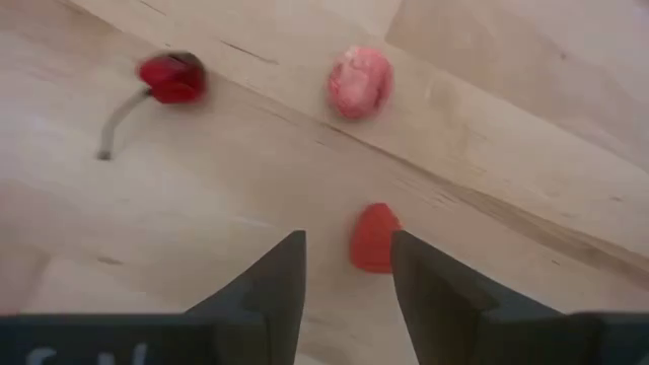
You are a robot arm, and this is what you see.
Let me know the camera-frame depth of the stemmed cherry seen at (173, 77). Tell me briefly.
About 13 centimetres from the camera.

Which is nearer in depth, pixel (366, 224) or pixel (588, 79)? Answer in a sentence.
Pixel (366, 224) is nearer.

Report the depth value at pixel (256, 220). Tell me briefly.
Roughly 14 centimetres from the viewpoint.

